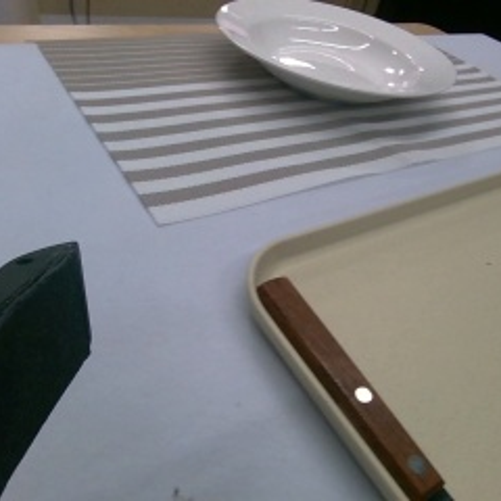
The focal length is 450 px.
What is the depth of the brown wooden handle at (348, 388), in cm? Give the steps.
Real size ~ 1.3 cm
Edges: (335, 399), (363, 378)
Size in pixels = sqrt((363 - 335)**2 + (399 - 378)**2) = 35 px
Distance from the camera = focal length * real size / size in pixels = 450 * 1.3 / 35 = 16.7 cm
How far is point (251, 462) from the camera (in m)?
0.152
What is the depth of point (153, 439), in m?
0.152
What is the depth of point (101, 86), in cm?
32.5
